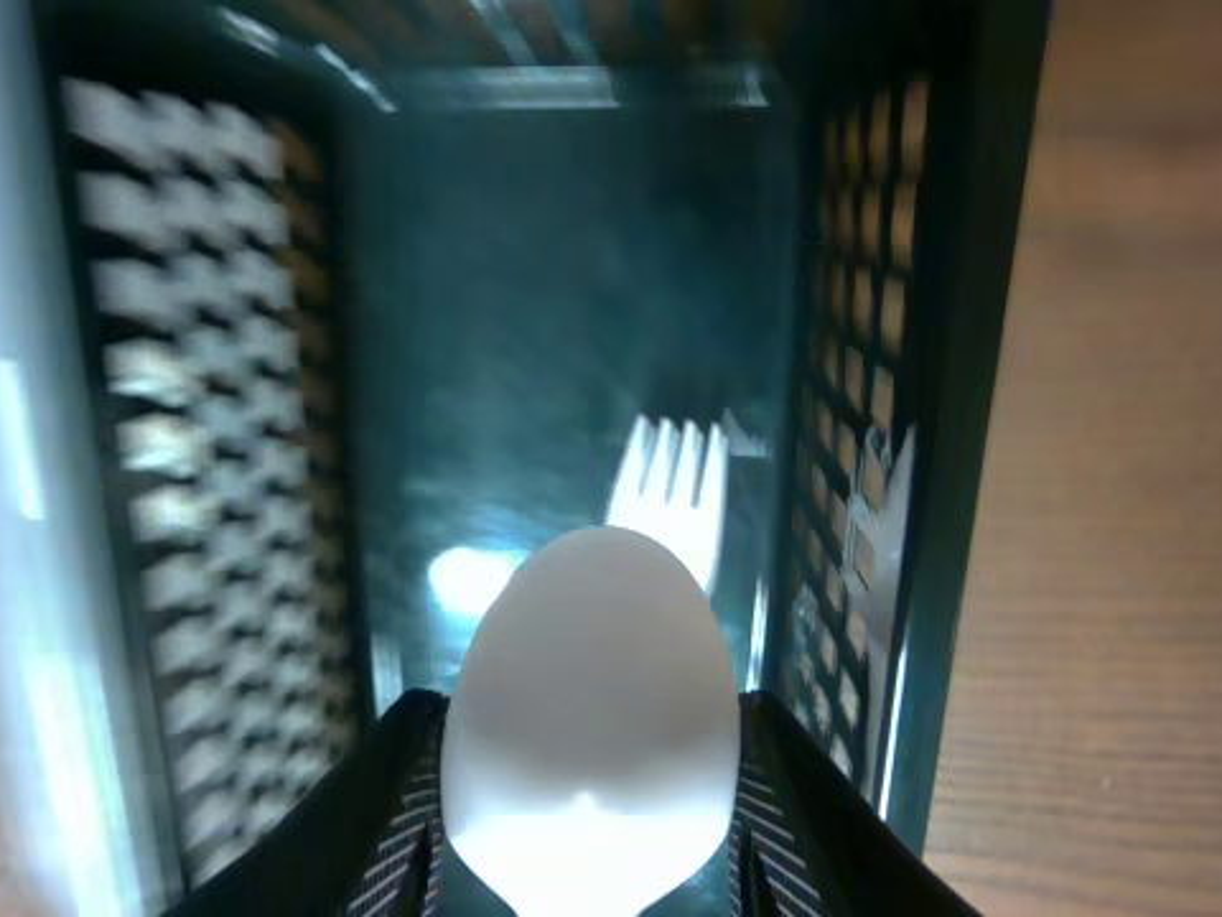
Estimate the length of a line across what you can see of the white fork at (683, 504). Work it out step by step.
Actual size ≈ 2.6 cm
Endpoints: (611, 492), (724, 511)
Size in the image = √((724 - 611)² + (511 - 492)²) = 115 px
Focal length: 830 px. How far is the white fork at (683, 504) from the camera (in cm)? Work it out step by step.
Distance = focal length × actual size / size in the image = 830 × 2.6 / 115 = 18.8 cm
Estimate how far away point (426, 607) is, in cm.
20.9
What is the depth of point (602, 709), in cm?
8.8
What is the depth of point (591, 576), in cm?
9.4
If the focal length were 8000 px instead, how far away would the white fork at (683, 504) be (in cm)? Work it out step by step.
Distance = focal length × actual size / size in the image = 8000 × 2.6 / 115 = 180.9 cm
